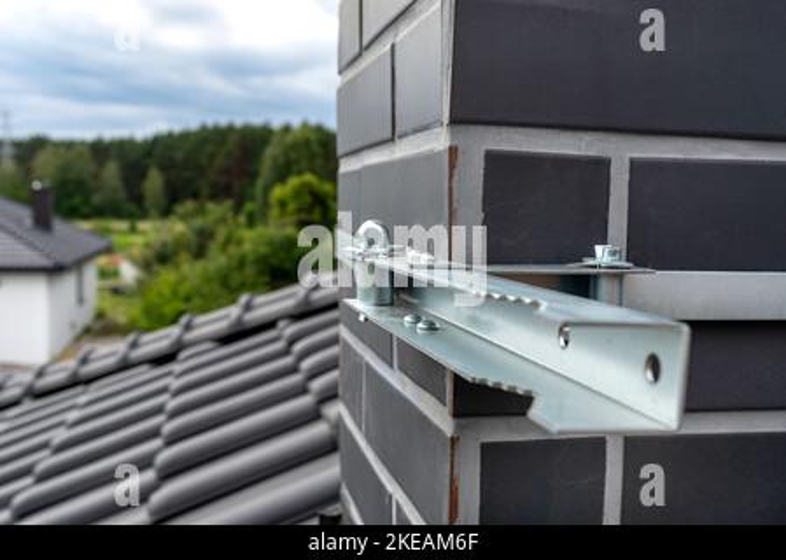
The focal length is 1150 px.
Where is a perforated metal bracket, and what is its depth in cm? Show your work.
Position in the image: (527, 342)
Edges: (342, 258), (681, 401)
Size in pixels = √((681 - 342)² + (401 - 258)²) = 368 px
True size ≈ 20.0 cm
Depth = focal length × true size / size in pixels = 1150 × 20.0 / 368 = 62.5 cm
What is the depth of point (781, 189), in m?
0.64
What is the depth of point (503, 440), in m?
0.64
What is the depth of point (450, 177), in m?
0.64
